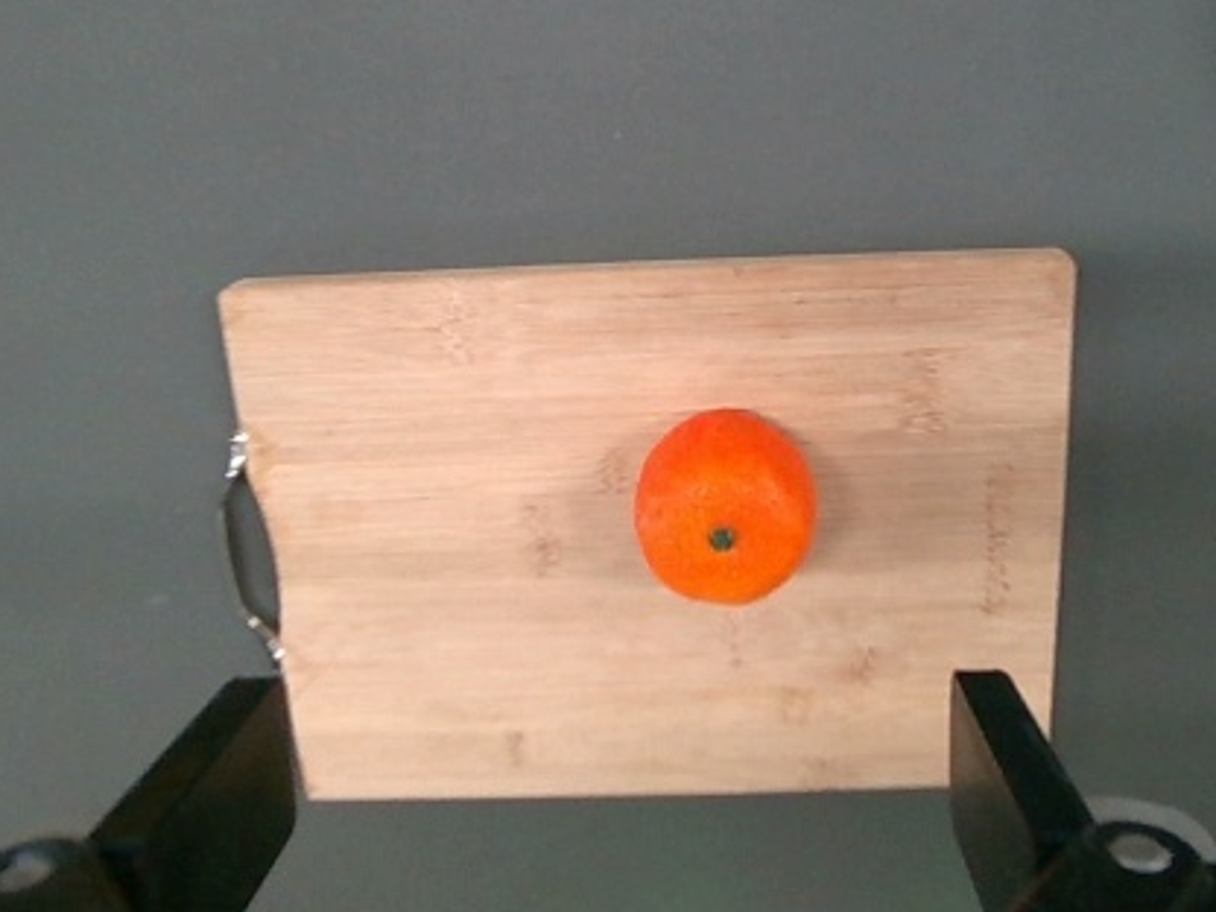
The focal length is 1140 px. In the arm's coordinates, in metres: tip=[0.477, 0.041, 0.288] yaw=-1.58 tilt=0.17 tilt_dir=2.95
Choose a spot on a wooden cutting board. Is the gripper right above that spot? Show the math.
Wooden cutting board: pixel (448, 425)
Spot straight below the gripper: (690, 292)
Error right in the picture ~ -0.100 m
Error up in the picture ~ -0.053 m
Picture right, in the arm's axes = (cos(yaw), sin(yaw)) = (cos(-1.58), sin(-1.58)) = (-0.009, -1.000)
Picture up, in the arm's axes = (-sin(yaw), cos(yaw)) = (1.000, -0.009)
Move = error right * picture right + error up * picture up = -0.100 * (-0.009, -1.000) + (-0.053) * (1.000, -0.009) = (-0.052, 0.100) m
Target = tip + move = (0.477, 0.041) + (-0.052, 0.100) = (0.425, 0.141) m
Distance to move = sqrt((-0.052)**2 + 0.100**2) = 0.113 m
Lined up (within 0.02 m)? 0.113 >= 0.02, so no
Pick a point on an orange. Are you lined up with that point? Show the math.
Orange: pixel (729, 489)
Spot straight below the gripper: (690, 292)
Error right in the picture ~ 0.014 m
Error up in the picture ~ -0.059 m
Picture right, in the arm's axes = (cos(yaw), sin(yaw)) = (cos(-1.58), sin(-1.58)) = (-0.009, -1.000)
Picture up, in the arm's axes = (-sin(yaw), cos(yaw)) = (1.000, -0.009)
Move = error right * picture right + error up * picture up = 0.014 * (-0.009, -1.000) + (-0.059) * (1.000, -0.009) = (-0.059, -0.013) m
Target = tip + move = (0.477, 0.041) + (-0.059, -0.013) = (0.418, 0.028) m
Distance to move = sqrt((-0.059)**2 + (-0.013)**2) = 0.060 m
Lined up (within 0.02 m)? 0.060 >= 0.02, so no
